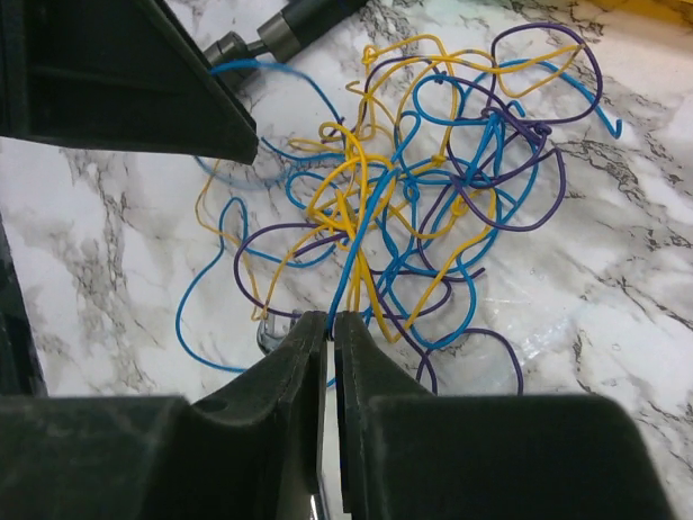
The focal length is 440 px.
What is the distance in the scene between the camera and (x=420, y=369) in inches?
7.31

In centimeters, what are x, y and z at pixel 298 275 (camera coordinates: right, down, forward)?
(-2.4, 0.8, 22.4)

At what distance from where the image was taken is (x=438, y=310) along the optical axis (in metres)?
0.19

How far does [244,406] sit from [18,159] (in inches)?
16.09

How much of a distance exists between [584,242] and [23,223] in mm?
378

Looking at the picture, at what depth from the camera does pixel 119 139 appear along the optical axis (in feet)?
0.52

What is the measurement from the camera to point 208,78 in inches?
6.41

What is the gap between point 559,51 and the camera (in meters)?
0.21

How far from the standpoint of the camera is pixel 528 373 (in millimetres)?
169

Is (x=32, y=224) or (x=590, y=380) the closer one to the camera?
(x=590, y=380)

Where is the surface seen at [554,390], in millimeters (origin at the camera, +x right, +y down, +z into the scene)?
(78, 49, 164)

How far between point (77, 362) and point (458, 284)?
0.754 ft

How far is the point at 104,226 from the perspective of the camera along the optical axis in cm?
29.7

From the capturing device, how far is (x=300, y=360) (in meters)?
0.10

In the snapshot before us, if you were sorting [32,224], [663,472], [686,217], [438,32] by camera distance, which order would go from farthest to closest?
[32,224], [438,32], [686,217], [663,472]

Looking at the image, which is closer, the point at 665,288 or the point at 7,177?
the point at 665,288

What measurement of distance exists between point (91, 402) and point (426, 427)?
2.6cm

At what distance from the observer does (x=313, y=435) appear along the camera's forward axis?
9.9 centimetres

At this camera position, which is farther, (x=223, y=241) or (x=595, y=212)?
(x=223, y=241)

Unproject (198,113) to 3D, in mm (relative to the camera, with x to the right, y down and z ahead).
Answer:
(-56, -56, 168)

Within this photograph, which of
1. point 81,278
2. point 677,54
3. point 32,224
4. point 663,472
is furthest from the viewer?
point 32,224

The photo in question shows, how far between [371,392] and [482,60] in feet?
0.66

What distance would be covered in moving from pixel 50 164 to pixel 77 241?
0.09m
